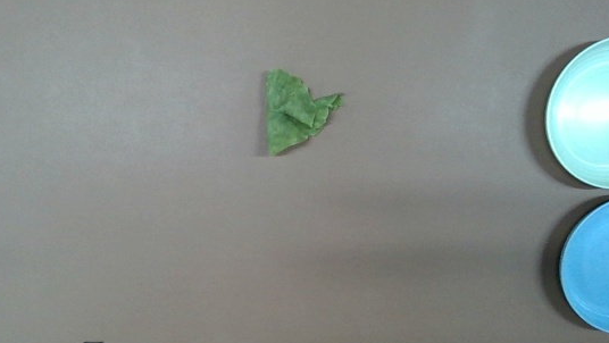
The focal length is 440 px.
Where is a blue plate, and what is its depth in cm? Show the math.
Position in the image: (592, 258)
Edge pixels: (591, 211), (591, 325)
Size in pixels = 325 − 211 = 114 px
Physical size ≈ 15.8 cm
Distance = focal length × physical size ÷ size in pixels = 440 × 15.8 ÷ 114 = 61.0 cm
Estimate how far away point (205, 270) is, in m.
0.625
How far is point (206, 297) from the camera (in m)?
0.629
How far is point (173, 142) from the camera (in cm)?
60.7
